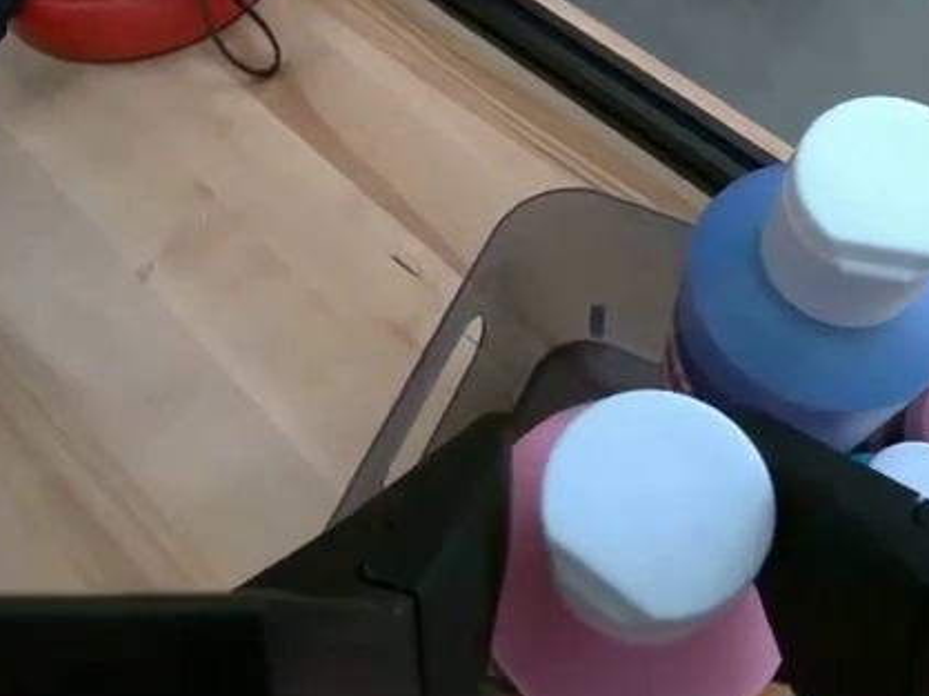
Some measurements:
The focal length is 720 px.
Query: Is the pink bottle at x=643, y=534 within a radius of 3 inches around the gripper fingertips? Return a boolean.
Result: true
